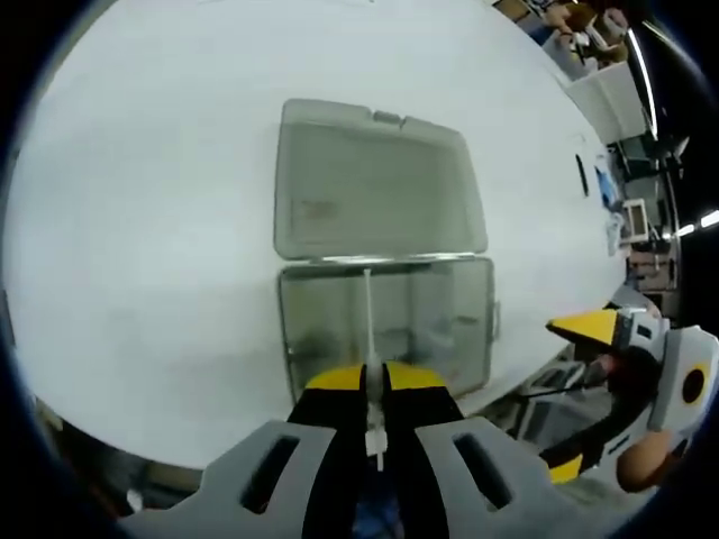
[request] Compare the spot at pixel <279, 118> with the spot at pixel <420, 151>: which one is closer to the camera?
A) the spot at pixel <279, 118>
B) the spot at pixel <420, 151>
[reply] A
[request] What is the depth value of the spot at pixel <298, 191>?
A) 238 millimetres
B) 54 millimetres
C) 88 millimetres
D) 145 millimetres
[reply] D
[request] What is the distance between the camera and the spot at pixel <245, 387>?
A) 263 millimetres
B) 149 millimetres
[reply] B
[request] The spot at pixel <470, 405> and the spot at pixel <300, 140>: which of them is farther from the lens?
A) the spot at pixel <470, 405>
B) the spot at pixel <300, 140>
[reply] A
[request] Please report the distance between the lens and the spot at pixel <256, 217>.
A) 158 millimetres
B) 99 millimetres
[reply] A
